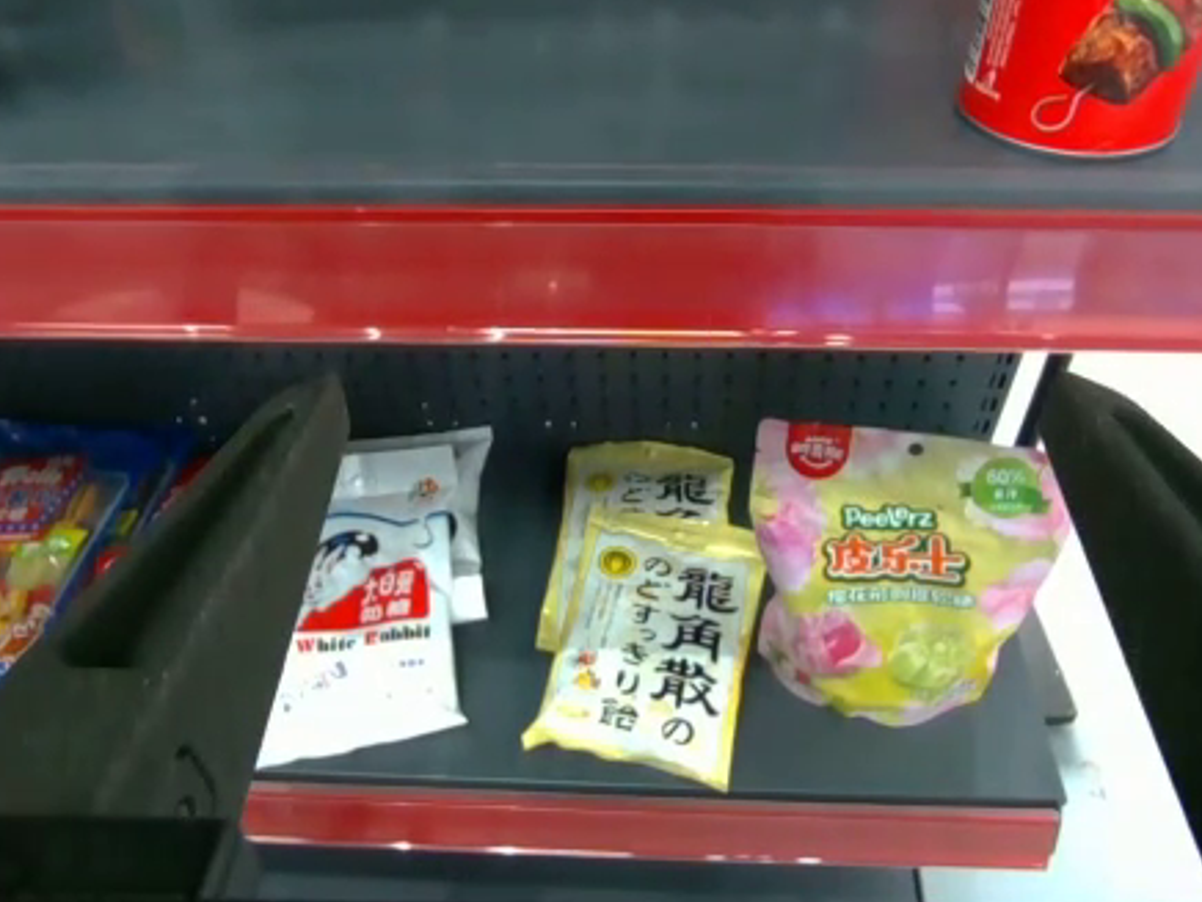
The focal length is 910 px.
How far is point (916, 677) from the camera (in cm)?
57.3
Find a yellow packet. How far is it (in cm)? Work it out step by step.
Position in the image: (668, 586)
Edge pixels: (571, 625), (747, 663)
Span in pixels = √((747 − 571)² + (663 − 625)²) = 180 px
Actual span ≈ 12.1 cm
Distance = focal length × actual span ÷ span in pixels = 910 × 12.1 ÷ 180 = 61.2 cm
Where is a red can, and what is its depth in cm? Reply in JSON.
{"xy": [1104, 9], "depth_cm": 24.1}
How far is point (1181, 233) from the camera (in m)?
0.251
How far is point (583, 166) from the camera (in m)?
0.264
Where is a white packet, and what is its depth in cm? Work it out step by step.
Position in the image: (368, 679)
Edge pixels: (349, 498), (361, 746)
Span in pixels = √((361 − 349)² + (746 − 498)²) = 248 px
Actual span ≈ 17.7 cm
Distance = focal length × actual span ÷ span in pixels = 910 × 17.7 ÷ 248 = 64.9 cm
